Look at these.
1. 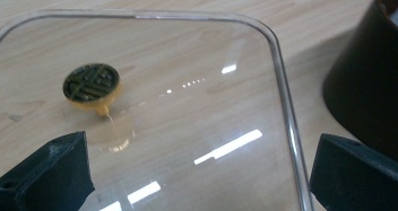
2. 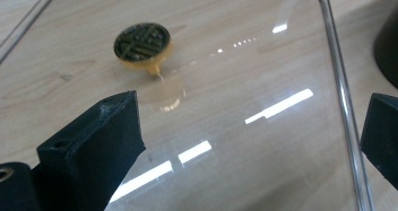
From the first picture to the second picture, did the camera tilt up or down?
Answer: Down.
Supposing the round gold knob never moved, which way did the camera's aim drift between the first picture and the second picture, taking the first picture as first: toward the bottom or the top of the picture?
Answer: The bottom.
